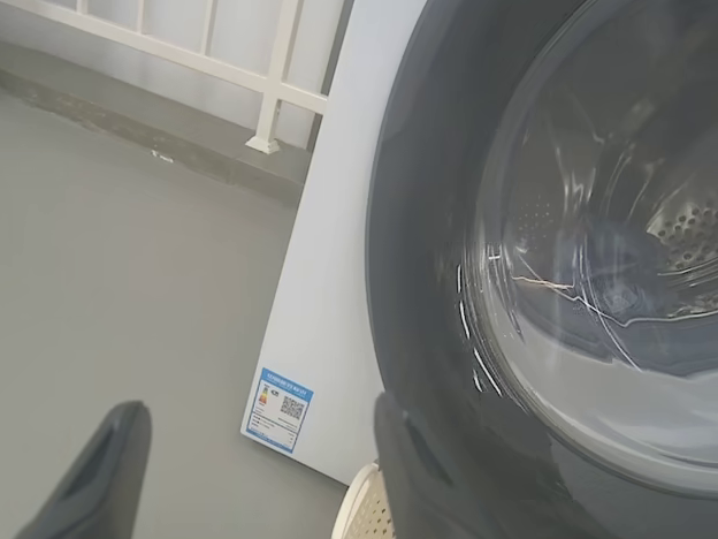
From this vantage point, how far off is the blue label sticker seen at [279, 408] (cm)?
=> 64.8 centimetres
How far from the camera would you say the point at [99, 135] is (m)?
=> 1.308 metres
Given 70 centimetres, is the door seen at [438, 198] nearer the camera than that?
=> yep
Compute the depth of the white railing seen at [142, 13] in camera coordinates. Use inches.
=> 47.3 inches
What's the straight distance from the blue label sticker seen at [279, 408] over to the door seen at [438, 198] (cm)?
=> 31.8 centimetres
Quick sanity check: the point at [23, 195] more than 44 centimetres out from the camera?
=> yep
